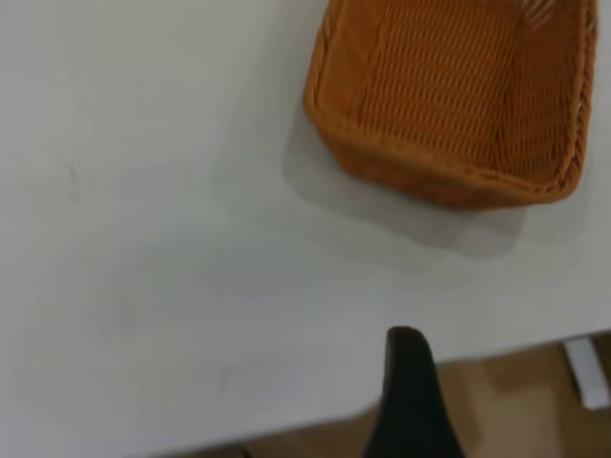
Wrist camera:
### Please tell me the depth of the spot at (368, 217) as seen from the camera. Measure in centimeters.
approx. 47.4cm

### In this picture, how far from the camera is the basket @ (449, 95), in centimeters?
approx. 51.6cm

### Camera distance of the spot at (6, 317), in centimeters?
approx. 41.3cm

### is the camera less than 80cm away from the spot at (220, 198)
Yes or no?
yes

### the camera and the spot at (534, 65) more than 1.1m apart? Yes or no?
no

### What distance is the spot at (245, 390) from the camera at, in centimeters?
approx. 40.6cm

